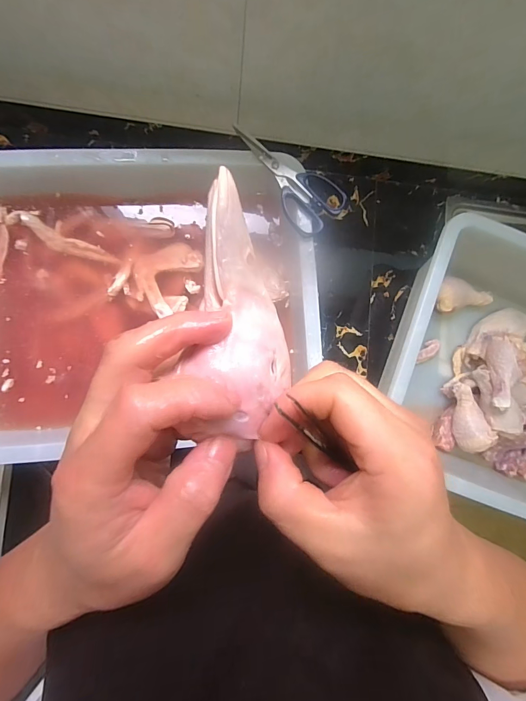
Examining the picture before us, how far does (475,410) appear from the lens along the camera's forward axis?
61.8cm

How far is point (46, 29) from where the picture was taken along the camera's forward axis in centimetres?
40.0

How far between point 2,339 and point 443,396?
695mm

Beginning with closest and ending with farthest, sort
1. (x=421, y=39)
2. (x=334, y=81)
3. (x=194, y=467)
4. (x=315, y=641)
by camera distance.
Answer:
(x=194, y=467) < (x=315, y=641) < (x=421, y=39) < (x=334, y=81)

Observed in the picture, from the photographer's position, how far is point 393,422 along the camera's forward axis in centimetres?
15.5

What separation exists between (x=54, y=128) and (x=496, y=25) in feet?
1.964

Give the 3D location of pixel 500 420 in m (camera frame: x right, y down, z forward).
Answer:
(0.384, 0.112, 0.599)

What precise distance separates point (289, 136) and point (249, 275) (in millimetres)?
461

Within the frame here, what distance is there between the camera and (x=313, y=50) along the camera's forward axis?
391 mm

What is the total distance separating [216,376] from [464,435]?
58.2 centimetres

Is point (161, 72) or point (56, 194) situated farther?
point (56, 194)

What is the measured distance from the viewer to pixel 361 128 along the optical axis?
1.691 ft

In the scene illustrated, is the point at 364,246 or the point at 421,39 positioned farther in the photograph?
the point at 364,246

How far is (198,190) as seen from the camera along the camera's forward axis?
1.754 feet

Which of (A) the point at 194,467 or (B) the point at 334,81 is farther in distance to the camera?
(B) the point at 334,81

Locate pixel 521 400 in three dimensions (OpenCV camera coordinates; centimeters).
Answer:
(43.7, 8.2, 62.4)

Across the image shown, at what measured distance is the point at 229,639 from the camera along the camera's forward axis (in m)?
0.215

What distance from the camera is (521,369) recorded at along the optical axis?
1.955 ft

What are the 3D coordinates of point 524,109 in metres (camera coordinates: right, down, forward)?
(0.335, -0.308, 0.456)

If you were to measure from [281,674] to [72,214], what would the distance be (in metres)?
0.561

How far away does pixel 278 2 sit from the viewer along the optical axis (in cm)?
33.7

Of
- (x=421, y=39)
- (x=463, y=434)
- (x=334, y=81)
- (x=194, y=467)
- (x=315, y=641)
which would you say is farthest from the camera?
(x=463, y=434)

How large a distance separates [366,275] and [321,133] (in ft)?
0.818
